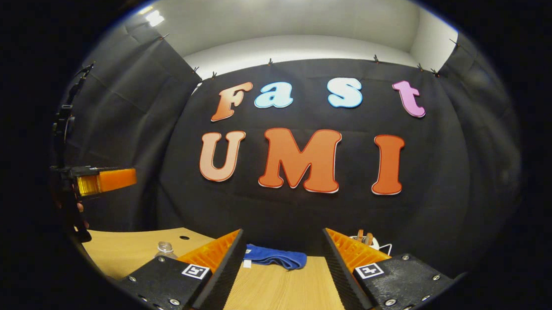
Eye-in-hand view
(1) the depth at pixel (230, 81) in centimeters?
Solution: Roughly 106 centimetres.
(2) how far is pixel (333, 134) from pixel (253, 254) in real life
Give it in centimeters.
Solution: Roughly 72 centimetres.
(3) depth of pixel (333, 134)
Give it in centimeters.
Solution: Roughly 69 centimetres.
(4) State how much farther from the camera pixel (208, 237) is than pixel (303, 237). Give it in centimeters.
Solution: Roughly 12 centimetres.
(5) Pixel (266, 85) from pixel (230, 81), distance in centimeters?
Solution: Roughly 35 centimetres.
(6) depth from camera for pixel (301, 247)
Give it in centimeters.
Solution: Roughly 61 centimetres.
(7) Say the depth of pixel (253, 254). Give it in centimeters.
Solution: Roughly 57 centimetres.
